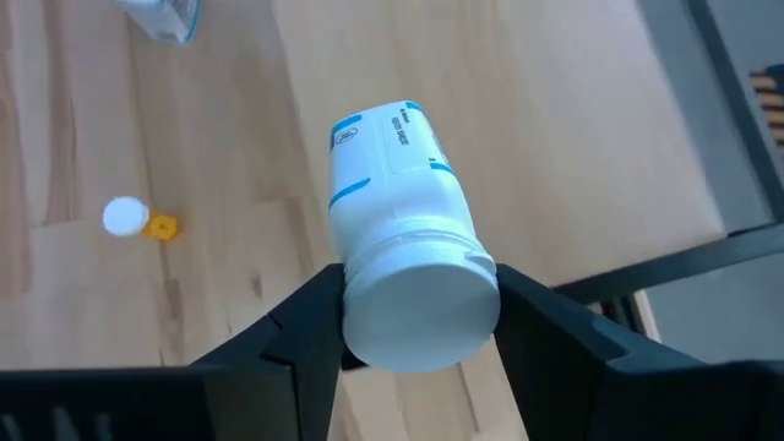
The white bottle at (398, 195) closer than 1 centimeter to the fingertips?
No.
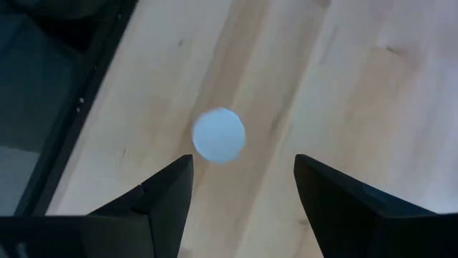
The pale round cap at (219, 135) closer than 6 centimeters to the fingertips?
Yes.
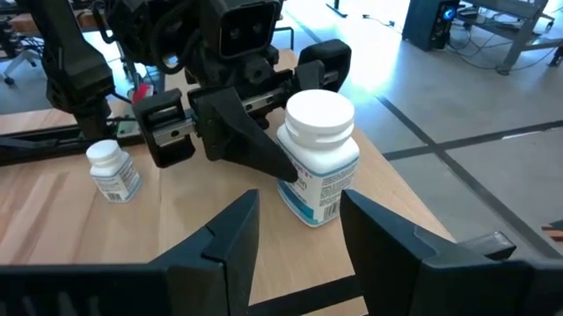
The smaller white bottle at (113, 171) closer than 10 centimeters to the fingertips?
No.
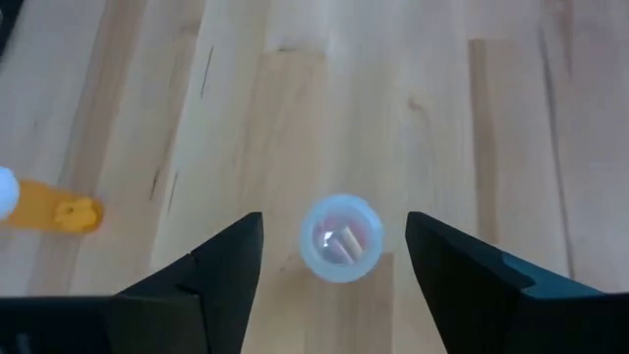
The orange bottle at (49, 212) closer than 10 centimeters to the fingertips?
No.
